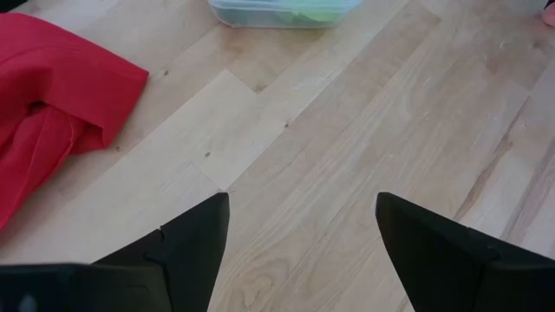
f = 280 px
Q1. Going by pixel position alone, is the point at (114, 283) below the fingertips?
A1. Yes.

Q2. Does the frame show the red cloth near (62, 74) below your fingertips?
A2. No.

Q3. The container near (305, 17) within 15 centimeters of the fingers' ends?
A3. No.

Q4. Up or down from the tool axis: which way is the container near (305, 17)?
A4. You'd move up.

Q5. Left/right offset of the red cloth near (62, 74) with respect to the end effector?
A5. 18.8 centimeters to the left, more or less.

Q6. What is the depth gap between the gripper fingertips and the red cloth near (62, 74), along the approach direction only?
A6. The red cloth near (62, 74): 14.0 centimeters.

